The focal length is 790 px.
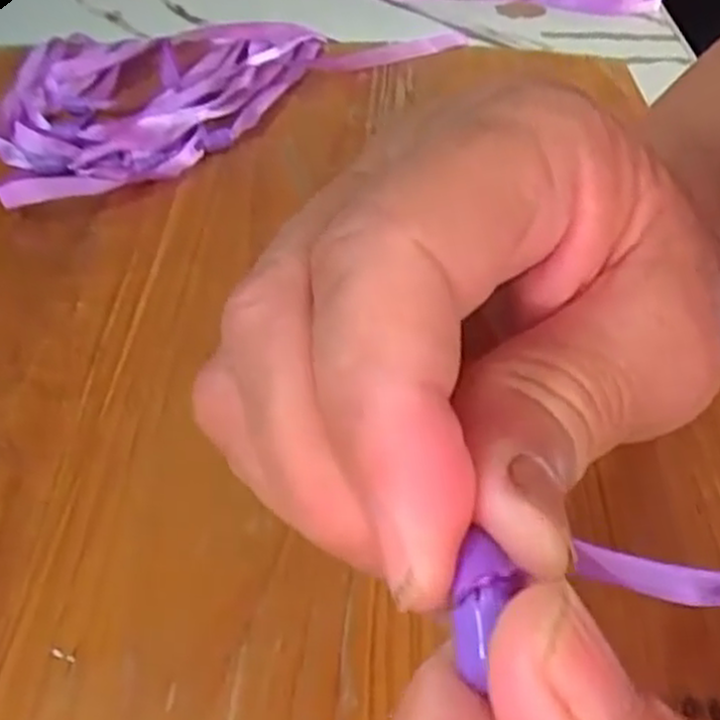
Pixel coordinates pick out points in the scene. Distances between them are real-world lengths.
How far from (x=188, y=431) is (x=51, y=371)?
2.40 inches

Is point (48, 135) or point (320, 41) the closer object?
point (48, 135)

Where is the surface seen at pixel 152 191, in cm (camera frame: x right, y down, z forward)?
(-9.0, -7.4, 34.6)

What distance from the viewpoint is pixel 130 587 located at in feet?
0.664

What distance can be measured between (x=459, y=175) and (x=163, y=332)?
0.183 m

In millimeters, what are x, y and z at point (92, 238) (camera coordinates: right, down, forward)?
(-108, -49, 321)

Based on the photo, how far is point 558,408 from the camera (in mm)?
111

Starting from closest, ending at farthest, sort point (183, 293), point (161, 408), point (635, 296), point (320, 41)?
point (635, 296), point (161, 408), point (183, 293), point (320, 41)

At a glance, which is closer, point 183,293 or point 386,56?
point 183,293

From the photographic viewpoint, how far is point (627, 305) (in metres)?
0.122

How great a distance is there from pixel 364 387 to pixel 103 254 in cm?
24.2

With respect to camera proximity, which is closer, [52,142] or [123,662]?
[123,662]

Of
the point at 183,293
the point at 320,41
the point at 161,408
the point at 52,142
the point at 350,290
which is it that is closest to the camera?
the point at 350,290

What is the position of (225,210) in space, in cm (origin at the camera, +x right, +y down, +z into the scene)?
(-5.7, -6.3, 33.6)

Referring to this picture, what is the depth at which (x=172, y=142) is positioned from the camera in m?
0.365

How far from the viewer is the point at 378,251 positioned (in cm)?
10.0

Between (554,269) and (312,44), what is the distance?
0.379m

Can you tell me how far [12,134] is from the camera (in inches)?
14.34

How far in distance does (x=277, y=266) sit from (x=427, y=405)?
0.106 feet

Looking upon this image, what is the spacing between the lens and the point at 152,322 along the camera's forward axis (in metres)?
0.275

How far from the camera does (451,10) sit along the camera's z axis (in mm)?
636

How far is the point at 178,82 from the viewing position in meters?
0.421
